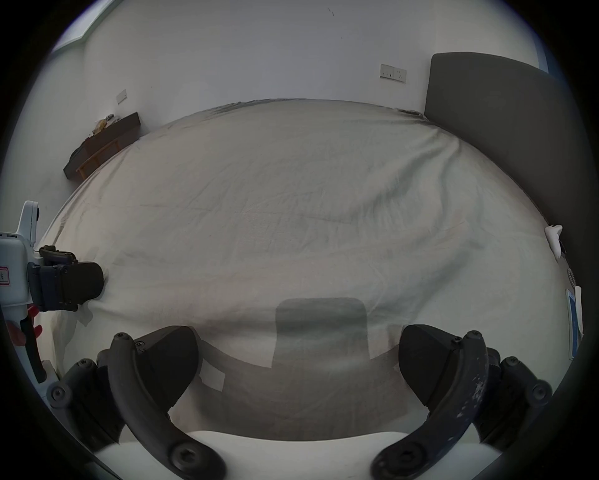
Could you check which is nearer to the camera, the point at [307, 304] or the point at [345, 199]?

The point at [307, 304].

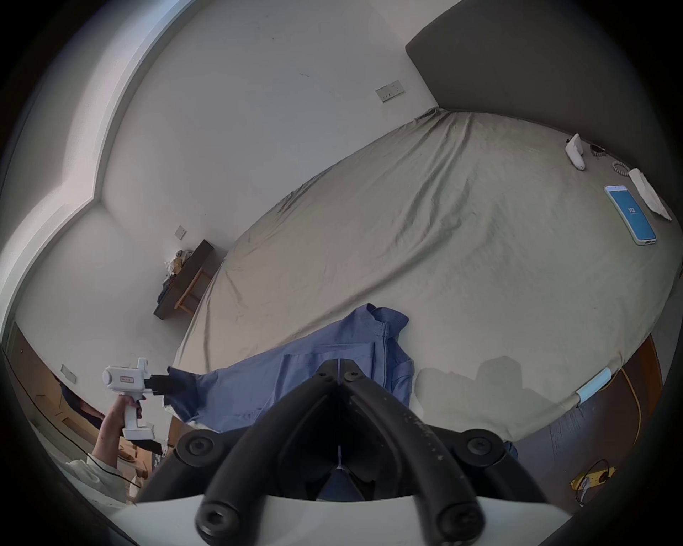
Could you check which is nearer to the camera, the point at [458, 420] or the point at [230, 235]?

The point at [458, 420].

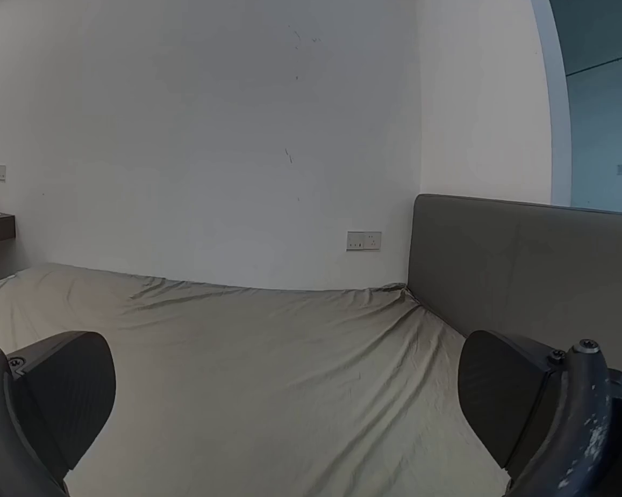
Could you check which is nearer to the camera, the point at [142, 363] or the point at [142, 230]?

The point at [142, 363].

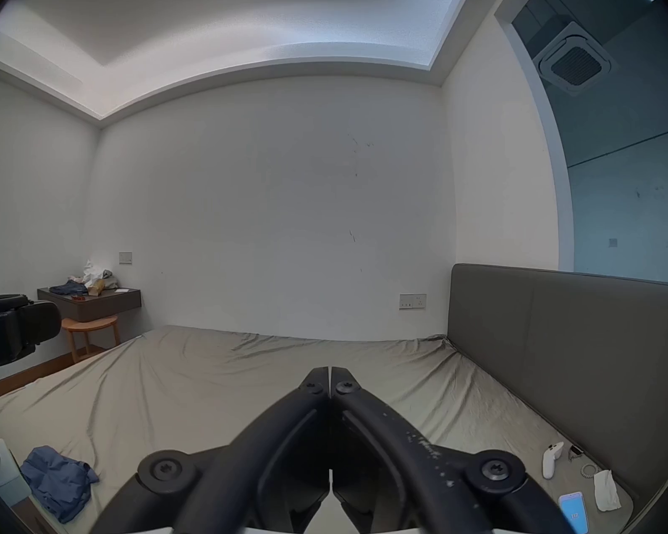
Could you check which is nearer to the camera, the point at [409, 260] or the point at [459, 429]?

The point at [459, 429].

